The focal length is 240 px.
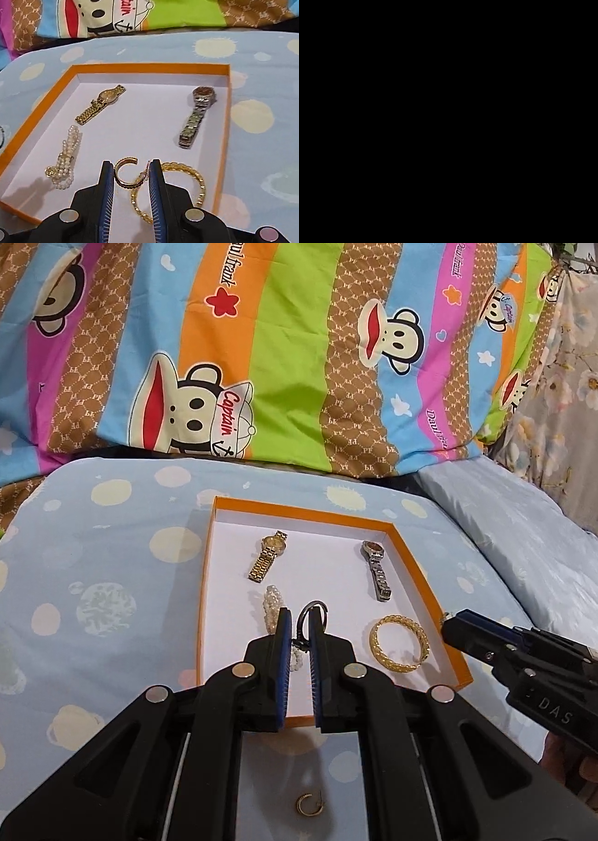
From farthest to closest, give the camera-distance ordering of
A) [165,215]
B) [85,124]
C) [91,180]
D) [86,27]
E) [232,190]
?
1. [86,27]
2. [85,124]
3. [91,180]
4. [232,190]
5. [165,215]

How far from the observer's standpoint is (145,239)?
169 millimetres

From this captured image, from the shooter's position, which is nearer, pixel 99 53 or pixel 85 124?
pixel 85 124

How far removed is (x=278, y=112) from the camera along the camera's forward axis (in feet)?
0.752

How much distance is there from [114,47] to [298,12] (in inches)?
13.34

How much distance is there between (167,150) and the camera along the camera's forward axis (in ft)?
0.736

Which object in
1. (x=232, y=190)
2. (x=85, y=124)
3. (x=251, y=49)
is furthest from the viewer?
(x=251, y=49)

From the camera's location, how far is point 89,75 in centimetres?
31.7

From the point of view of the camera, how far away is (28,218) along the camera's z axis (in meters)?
0.173

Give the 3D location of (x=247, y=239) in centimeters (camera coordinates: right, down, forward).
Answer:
(3.4, 4.0, 7.1)

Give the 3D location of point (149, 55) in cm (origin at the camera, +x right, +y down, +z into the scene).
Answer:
(0.0, -9.7, 35.1)

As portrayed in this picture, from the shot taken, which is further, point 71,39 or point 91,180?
point 71,39

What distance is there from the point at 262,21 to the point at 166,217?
43.4 cm

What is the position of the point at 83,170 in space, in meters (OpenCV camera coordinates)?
(-0.063, 0.047, 0.226)

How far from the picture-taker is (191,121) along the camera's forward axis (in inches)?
9.14

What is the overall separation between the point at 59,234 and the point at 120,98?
23.1cm

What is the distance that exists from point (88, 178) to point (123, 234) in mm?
67

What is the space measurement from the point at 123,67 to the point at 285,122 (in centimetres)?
19.7

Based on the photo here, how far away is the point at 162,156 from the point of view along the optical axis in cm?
22.1

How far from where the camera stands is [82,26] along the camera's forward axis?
485 mm

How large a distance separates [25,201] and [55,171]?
0.045 meters

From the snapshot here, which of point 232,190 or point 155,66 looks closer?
point 232,190

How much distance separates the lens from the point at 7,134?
0.939 ft
